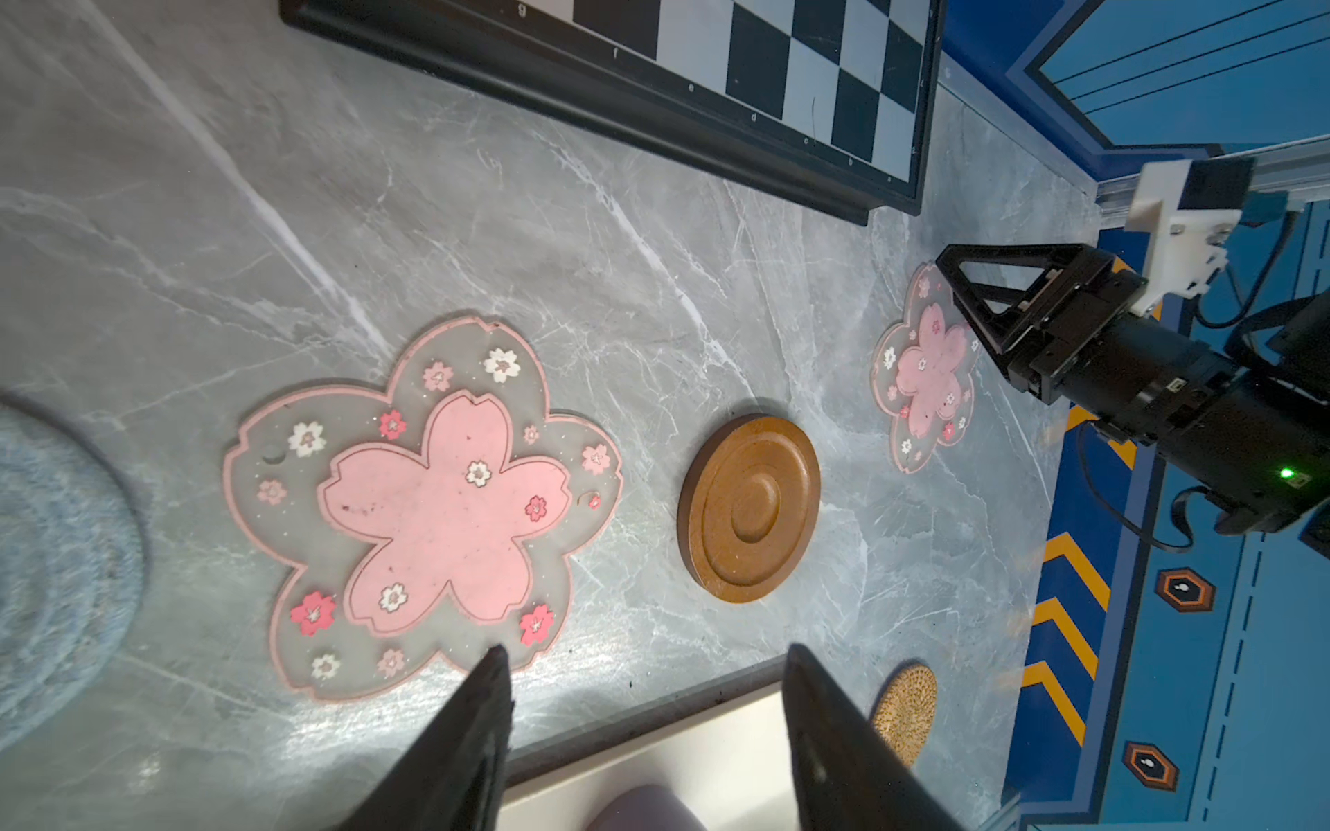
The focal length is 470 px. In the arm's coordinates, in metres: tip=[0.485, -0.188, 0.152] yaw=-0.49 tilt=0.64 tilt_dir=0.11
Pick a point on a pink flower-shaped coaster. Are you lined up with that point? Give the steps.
Pink flower-shaped coaster: pixel (427, 494)
Where the gripper would land if lowered vertically: (485, 496)
Offset right in the image ≈ -0.024 m
Offset up in the image ≈ 0.004 m
Image right, in the arm's axes = (cos(yaw), sin(yaw)) = (cos(-0.49), sin(-0.49)) = (0.882, -0.471)
Image up, in the arm's axes = (-sin(yaw), cos(yaw)) = (0.471, 0.882)
Move = offset right × image right + offset up × image up = -0.024 × (0.882, -0.471) + 0.004 × (0.471, 0.882) = (-0.019, 0.015) m
Target = tip + move = (0.485, -0.188) + (-0.019, 0.015) = (0.466, -0.173) m
Length of the move = √((-0.019)² + 0.015²) = 0.024 m
Lined up (within 0.02 m)? 0.024 ≥ 0.02, so no
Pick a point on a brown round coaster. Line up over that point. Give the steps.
Brown round coaster: pixel (750, 494)
Where the gripper would land if lowered vertically: (485, 496)
Offset right in the image ≈ 0.156 m
Offset up in the image ≈ -0.023 m
Image right, in the arm's axes = (cos(yaw), sin(yaw)) = (cos(-0.49), sin(-0.49)) = (0.882, -0.471)
Image up, in the arm's axes = (-sin(yaw), cos(yaw)) = (0.471, 0.882)
Move = offset right × image right + offset up × image up = 0.156 × (0.882, -0.471) + (-0.023) × (0.471, 0.882) = (0.127, -0.094) m
Target = tip + move = (0.485, -0.188) + (0.127, -0.094) = (0.612, -0.282) m
Length of the move = √(0.127² + (-0.094)²) = 0.158 m
Lined up before the move (within 0.02 m)? 0.158 ≥ 0.02, so no
